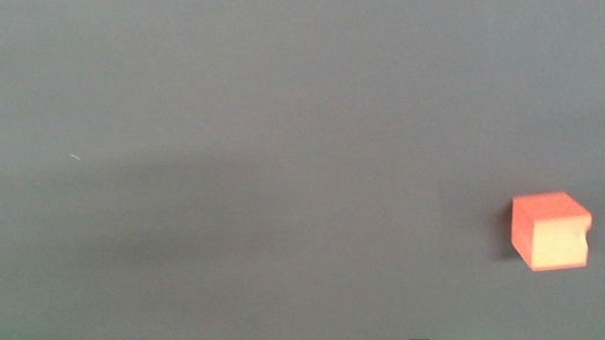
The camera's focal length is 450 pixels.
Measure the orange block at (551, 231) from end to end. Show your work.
True size ≈ 9.1 cm
Edges: (551, 192), (551, 269)
Size in pixels = 269 - 192 = 77 px
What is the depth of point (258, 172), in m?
0.53
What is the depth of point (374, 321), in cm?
61.3
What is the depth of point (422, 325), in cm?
61.2
